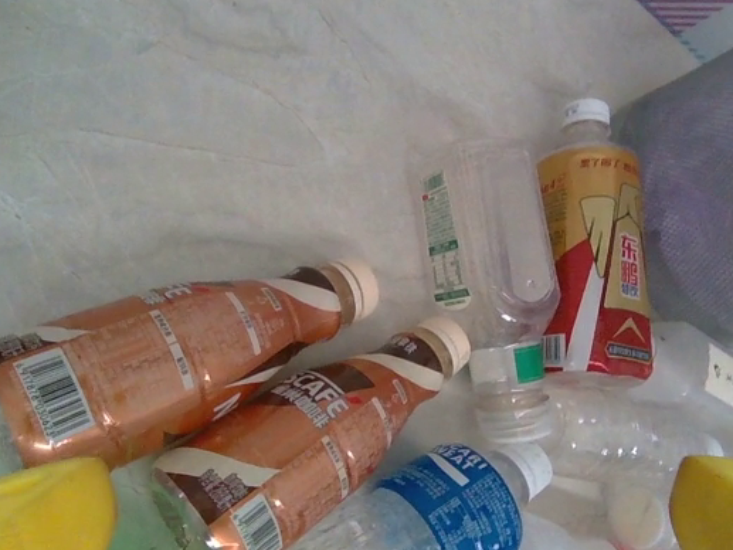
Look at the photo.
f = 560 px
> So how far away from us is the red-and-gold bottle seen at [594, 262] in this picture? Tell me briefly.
Roughly 0.309 meters from the viewpoint.
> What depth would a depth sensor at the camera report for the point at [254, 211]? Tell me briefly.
I'd estimate 0.283 meters.
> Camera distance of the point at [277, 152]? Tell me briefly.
The camera is 0.294 meters from the point at [277, 152].
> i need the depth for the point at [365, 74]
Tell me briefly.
Close to 0.328 meters.
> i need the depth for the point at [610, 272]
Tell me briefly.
Depth: 0.307 meters.
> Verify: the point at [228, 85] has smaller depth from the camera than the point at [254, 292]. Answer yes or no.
No
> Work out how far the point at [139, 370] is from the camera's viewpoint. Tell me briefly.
About 0.191 meters from the camera.
